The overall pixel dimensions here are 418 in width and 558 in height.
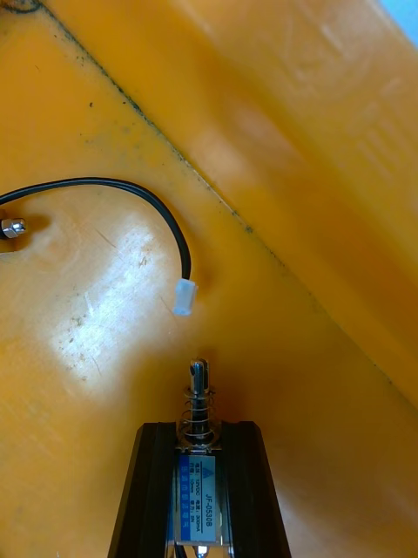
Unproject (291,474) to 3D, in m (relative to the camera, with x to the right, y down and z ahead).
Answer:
(0.030, 0.067, 0.112)

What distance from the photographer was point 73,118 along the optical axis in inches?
3.99

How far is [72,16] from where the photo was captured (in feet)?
0.27

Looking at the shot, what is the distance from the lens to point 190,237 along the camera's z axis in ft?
0.34

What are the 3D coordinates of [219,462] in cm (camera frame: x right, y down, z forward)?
(0.5, 5.1, 9.1)

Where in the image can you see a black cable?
(130, 188)

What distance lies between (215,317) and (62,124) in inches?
2.94

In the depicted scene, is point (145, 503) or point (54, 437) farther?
point (54, 437)

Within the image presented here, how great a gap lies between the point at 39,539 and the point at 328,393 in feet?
0.37

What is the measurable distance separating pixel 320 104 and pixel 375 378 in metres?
0.10

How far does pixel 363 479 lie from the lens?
11.1 cm

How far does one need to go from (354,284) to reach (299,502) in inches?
3.57

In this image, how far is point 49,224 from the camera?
0.347 feet

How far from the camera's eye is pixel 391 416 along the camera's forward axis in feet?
0.35

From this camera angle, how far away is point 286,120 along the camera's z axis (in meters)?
0.04

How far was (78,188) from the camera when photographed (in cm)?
10.4

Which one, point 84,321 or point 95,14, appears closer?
point 95,14
